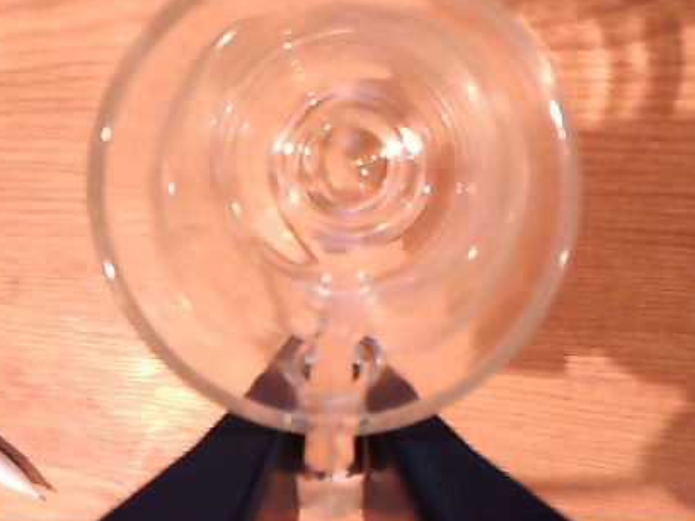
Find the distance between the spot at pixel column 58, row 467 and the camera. Approx. 9.3 inches.
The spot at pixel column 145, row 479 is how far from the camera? Approx. 9.2 inches.
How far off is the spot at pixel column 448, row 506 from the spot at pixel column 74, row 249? Approx. 6.8 inches.
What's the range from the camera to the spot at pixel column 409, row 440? Approx. 4.0 inches.
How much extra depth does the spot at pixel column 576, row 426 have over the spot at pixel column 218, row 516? Approx. 5.4 inches.
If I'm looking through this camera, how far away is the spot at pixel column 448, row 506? Approx. 3.4 inches.
